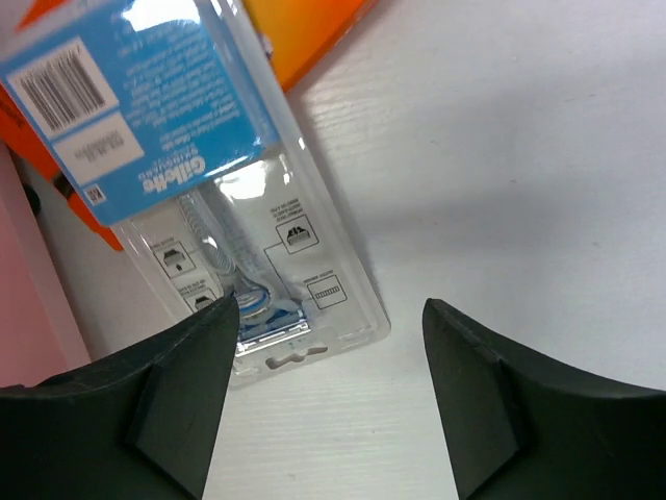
Input: For the next grasp on the orange Gillette blister card @ (297, 30), shift left or shift right?
Output: left
Input: What's the approach-axis offset to the orange Gillette blister card @ (297, 30) from the fingertips? (in inches) Leave out the unit.
Output: 3.6
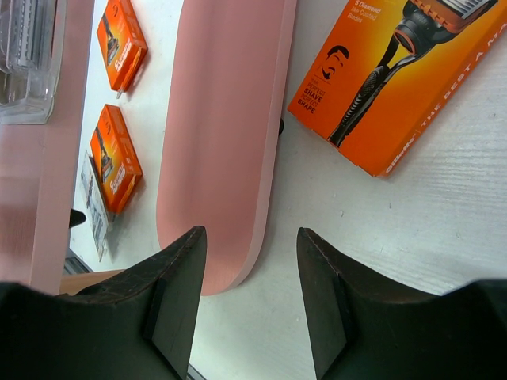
Input: For the next grasp on the orange pack @ (115, 158), shift left or shift right?
Output: left
Input: What's the approach-axis offset to the orange pack @ (115, 158) from the fingertips? (in inches) Leave out the unit.
Output: 11.5
